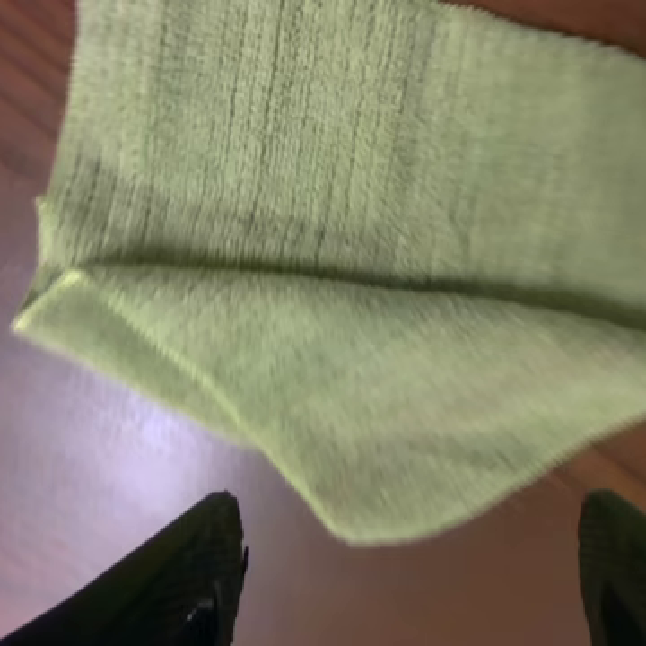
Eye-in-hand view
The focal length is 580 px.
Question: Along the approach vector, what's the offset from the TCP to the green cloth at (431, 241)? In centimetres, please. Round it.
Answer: 16 centimetres

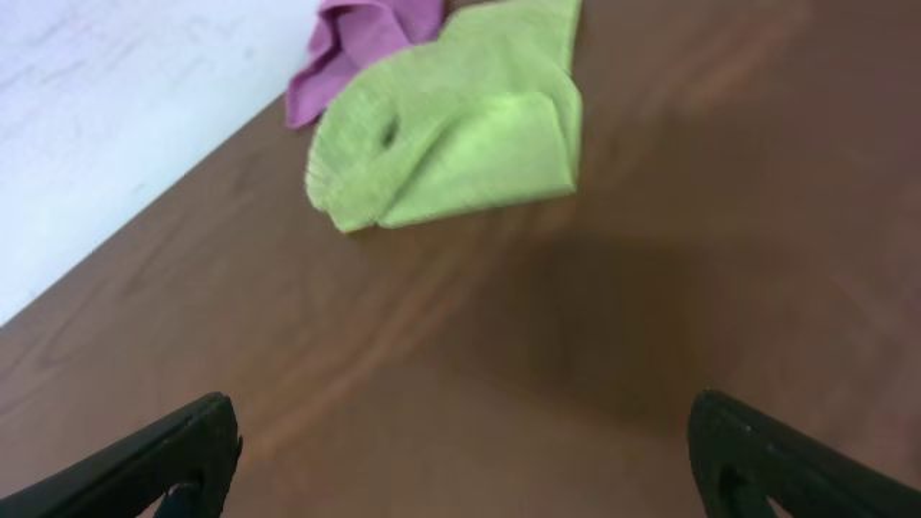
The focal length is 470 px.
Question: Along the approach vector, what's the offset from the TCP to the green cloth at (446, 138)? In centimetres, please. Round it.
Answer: 24 centimetres

